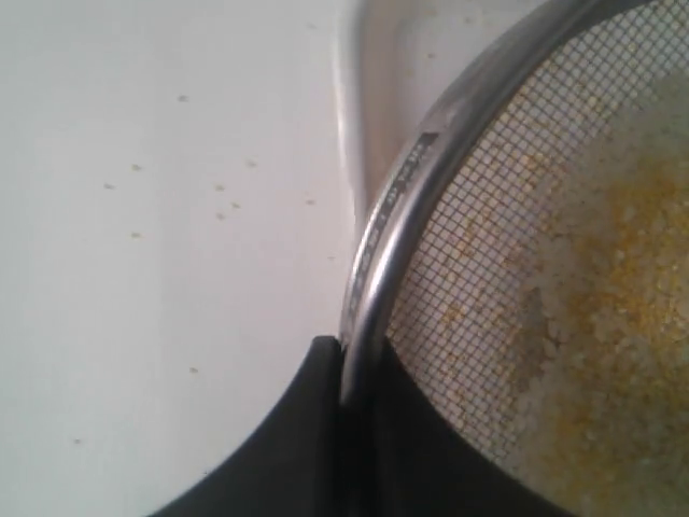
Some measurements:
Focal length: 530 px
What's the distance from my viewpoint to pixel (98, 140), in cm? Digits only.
16.0
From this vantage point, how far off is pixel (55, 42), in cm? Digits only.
15.6
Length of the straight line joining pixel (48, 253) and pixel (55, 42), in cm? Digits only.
6.2
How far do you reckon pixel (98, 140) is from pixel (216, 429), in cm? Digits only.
9.9
